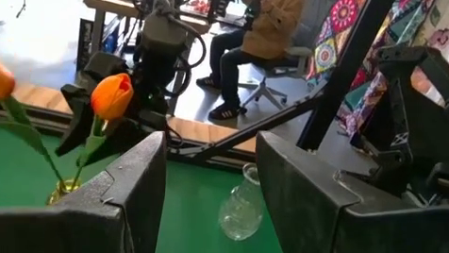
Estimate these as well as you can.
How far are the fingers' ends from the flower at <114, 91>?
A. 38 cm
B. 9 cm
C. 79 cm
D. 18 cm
D

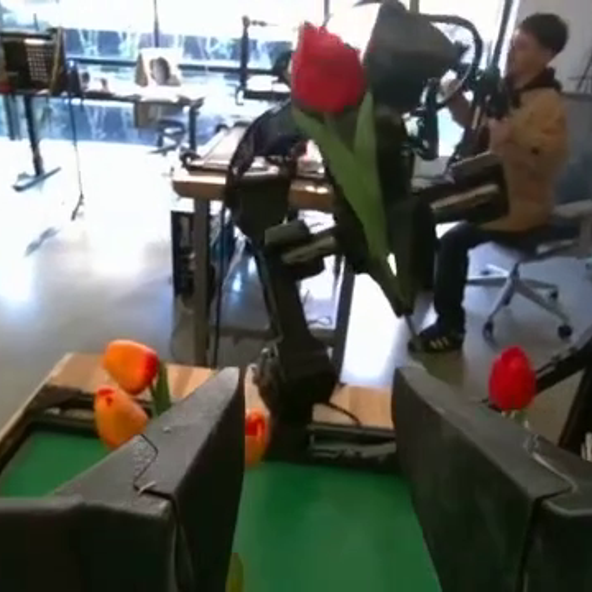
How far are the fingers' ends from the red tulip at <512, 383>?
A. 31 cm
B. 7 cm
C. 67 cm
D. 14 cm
A

